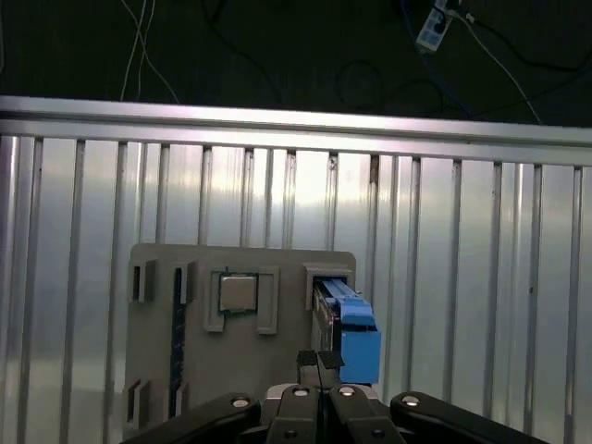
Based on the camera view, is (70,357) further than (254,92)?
No

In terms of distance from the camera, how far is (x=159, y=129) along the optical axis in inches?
13.66

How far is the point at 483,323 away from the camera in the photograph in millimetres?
351

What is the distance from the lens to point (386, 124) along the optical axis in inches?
13.77

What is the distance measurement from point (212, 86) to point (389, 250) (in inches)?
40.19

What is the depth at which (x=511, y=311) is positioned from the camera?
1.155 feet

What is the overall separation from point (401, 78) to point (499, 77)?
330 millimetres

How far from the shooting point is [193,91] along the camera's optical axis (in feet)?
3.880

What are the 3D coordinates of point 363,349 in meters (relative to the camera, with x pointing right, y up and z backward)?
(0.036, -0.063, -0.188)

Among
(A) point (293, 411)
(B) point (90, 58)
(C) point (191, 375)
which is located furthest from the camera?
(B) point (90, 58)

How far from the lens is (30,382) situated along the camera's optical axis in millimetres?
341

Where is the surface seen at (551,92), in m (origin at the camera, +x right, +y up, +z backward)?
(0.867, 0.448, -1.219)

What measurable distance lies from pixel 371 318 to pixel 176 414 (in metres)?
0.222

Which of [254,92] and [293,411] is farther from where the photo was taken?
[254,92]

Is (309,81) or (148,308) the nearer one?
(148,308)

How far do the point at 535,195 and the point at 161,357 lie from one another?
38.9 centimetres

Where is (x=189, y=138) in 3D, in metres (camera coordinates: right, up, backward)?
(-0.099, 0.083, -0.347)

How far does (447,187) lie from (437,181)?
0.034 feet

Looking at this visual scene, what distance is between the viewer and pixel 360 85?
3.908 ft

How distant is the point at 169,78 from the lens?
1.182m

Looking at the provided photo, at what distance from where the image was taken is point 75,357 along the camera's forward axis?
342mm

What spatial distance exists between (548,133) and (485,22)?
1.108 metres

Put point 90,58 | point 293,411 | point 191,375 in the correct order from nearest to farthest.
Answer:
1. point 293,411
2. point 191,375
3. point 90,58
